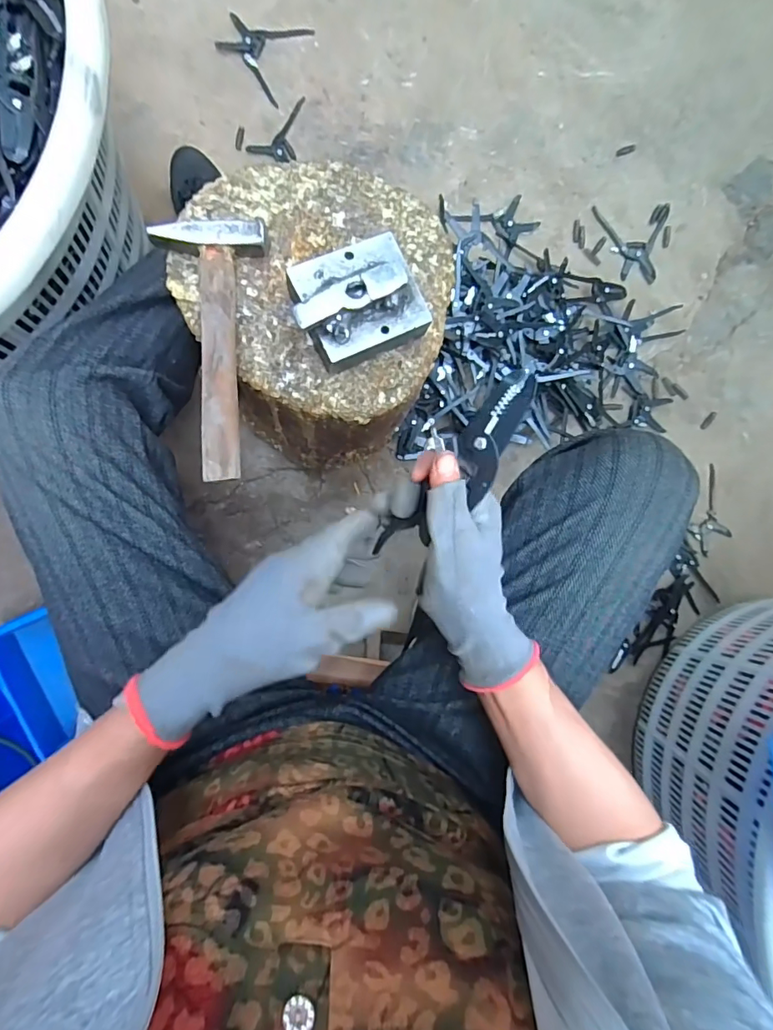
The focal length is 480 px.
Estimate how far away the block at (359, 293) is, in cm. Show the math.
Edge pixels: (297, 323), (411, 275)
True size across the line of sight ≈ 10.1 cm
Size in the image = √((411 - 297)² + (323 - 275)²) = 124 px
Distance = focal length · true size / size in the image = 480 · 10.1 / 124 = 39.1 cm
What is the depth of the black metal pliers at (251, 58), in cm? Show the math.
Edge pixels: (311, 28), (273, 107)
True size across the line of sight ≈ 13.6 cm
Size in the image = √((311 - 273)² + (107 - 28)²) = 88 px
Distance = focal length · true size / size in the image = 480 · 13.6 / 88 = 74.2 cm
